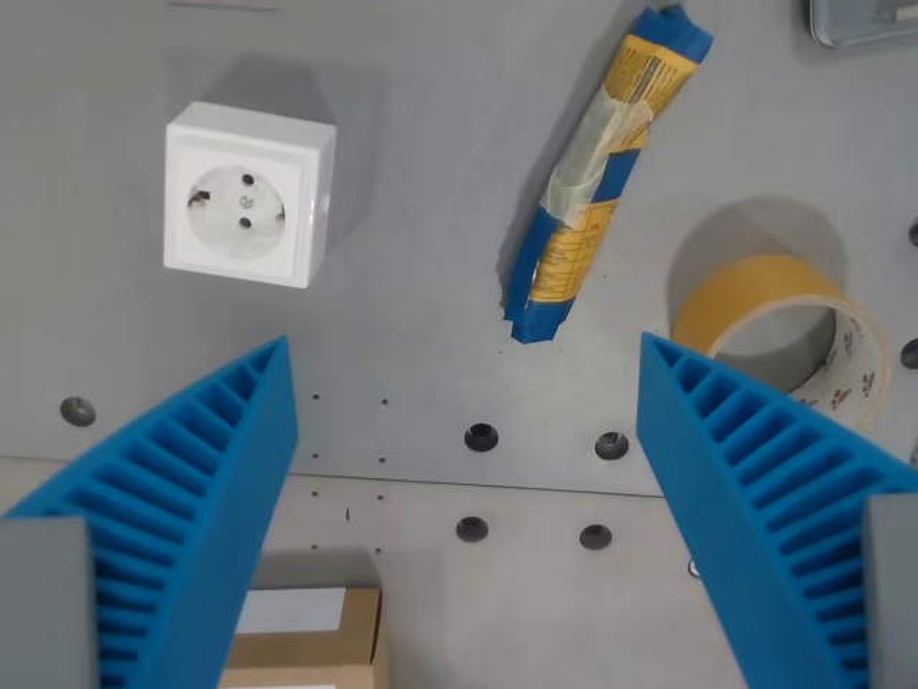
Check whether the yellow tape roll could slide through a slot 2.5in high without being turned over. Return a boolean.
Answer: True
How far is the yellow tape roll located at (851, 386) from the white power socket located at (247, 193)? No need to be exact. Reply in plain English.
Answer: Somewhere around 12in.
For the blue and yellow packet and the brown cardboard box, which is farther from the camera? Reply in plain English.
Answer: the brown cardboard box
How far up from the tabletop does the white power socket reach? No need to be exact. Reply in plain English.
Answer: I'd say 2in.
